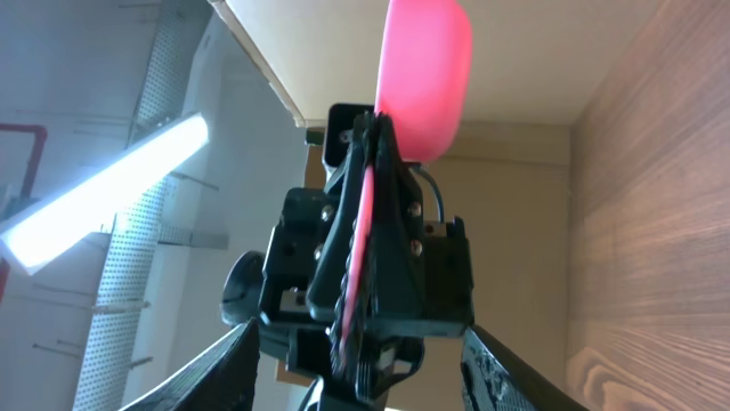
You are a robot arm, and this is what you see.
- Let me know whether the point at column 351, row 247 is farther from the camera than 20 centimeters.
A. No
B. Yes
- A.
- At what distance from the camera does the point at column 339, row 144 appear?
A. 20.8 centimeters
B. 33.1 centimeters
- A.
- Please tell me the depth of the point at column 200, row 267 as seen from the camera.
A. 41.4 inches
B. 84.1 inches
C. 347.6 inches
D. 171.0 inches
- B.
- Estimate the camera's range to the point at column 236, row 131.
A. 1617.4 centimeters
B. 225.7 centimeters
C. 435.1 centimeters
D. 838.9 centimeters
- B.
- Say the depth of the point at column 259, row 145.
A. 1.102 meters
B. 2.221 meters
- B.
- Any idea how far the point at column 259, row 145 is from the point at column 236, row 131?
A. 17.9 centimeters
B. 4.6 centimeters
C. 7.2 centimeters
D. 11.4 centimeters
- A.
